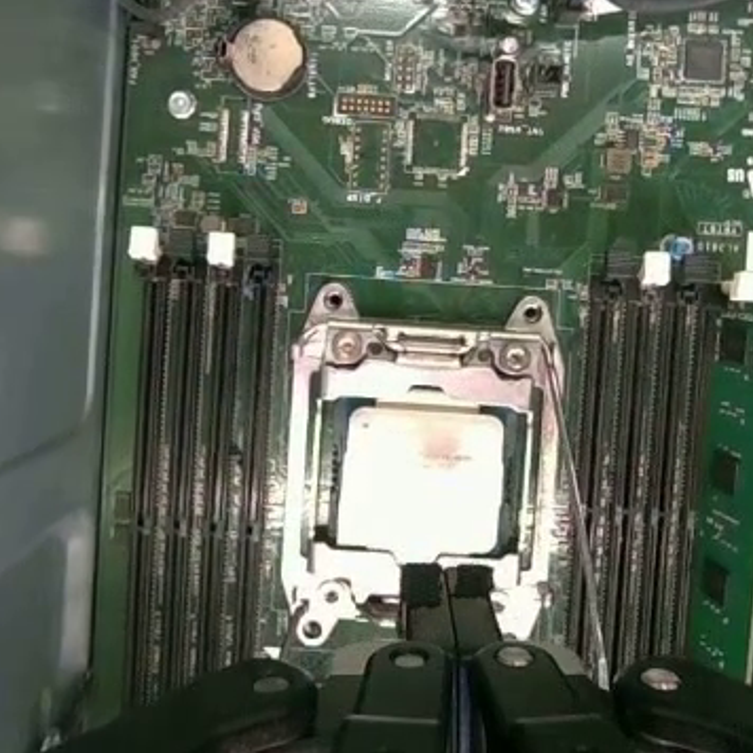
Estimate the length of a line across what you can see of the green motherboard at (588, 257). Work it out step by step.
Physical size ≈ 18.5 cm
Edge pixels: (588, 1), (588, 656)
Size in the image = 656 - 1 = 655 px
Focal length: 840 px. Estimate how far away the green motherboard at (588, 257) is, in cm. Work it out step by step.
Distance from the camera = focal length × physical size / size in the image = 840 × 18.5 / 655 = 23.7 cm
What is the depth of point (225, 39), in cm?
22.9
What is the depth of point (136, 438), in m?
0.23
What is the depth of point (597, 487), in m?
0.23
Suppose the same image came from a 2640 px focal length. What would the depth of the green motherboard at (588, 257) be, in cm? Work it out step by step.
Distance from the camera = focal length × physical size / size in the image = 2640 × 18.5 / 655 = 74.6 cm
